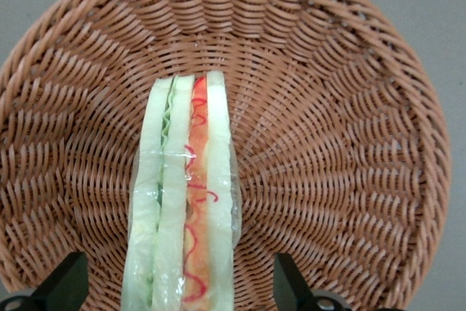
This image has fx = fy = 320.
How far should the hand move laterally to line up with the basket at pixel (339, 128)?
Right 10.9 centimetres
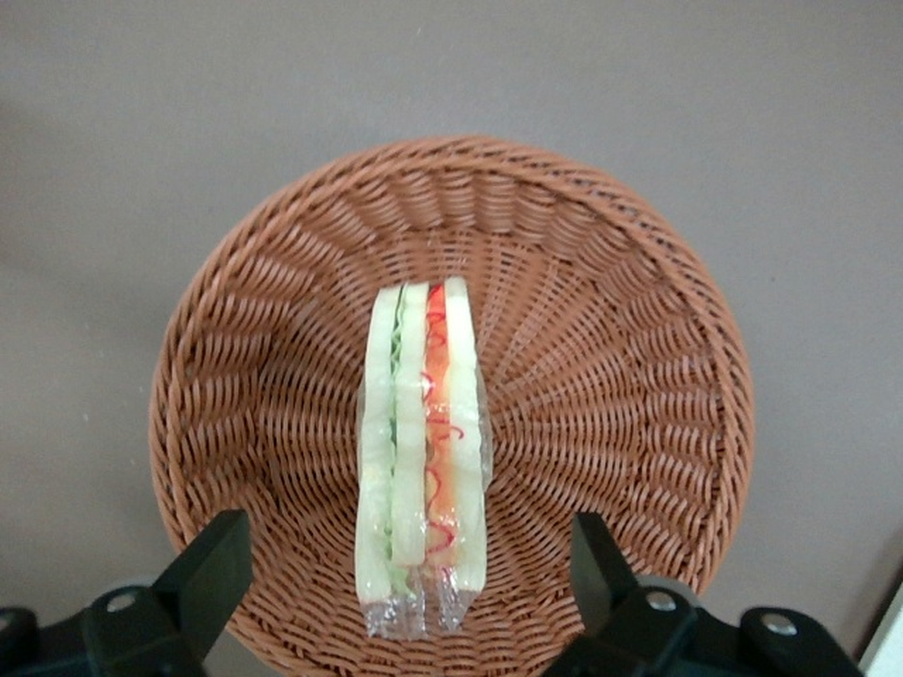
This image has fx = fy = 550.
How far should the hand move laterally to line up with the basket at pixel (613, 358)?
Right 10.0 centimetres
